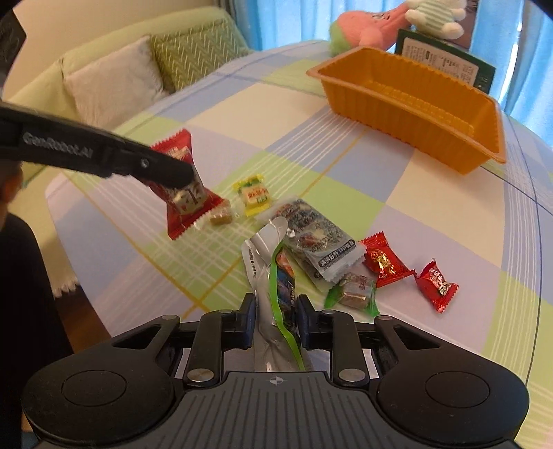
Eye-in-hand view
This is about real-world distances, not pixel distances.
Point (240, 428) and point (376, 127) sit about 13.8 in from each other.
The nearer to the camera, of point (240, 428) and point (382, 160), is point (240, 428).
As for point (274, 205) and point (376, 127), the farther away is point (376, 127).
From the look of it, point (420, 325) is 6.4 in from the camera.
